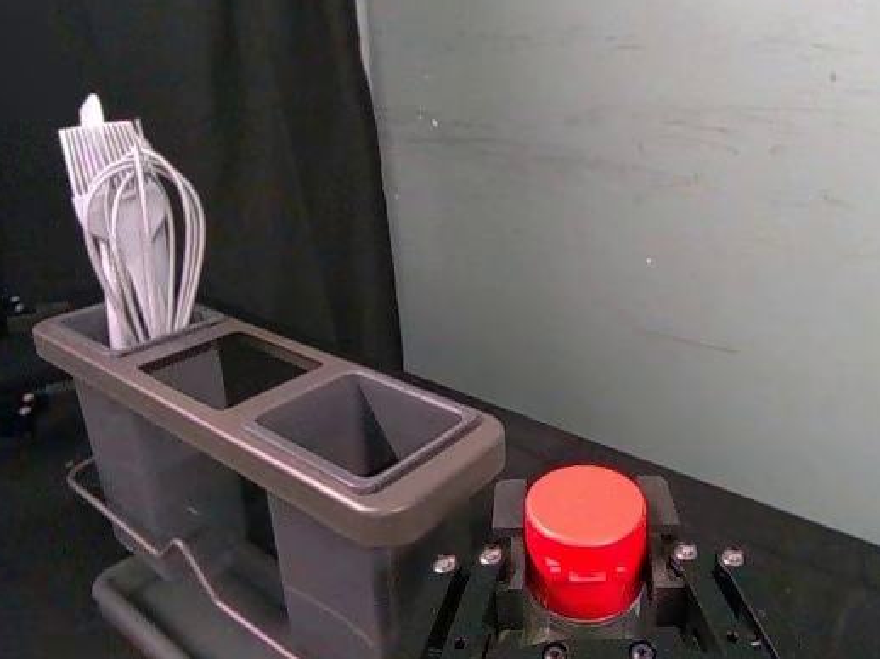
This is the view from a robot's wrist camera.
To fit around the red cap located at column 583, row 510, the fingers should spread 2 centimetres.
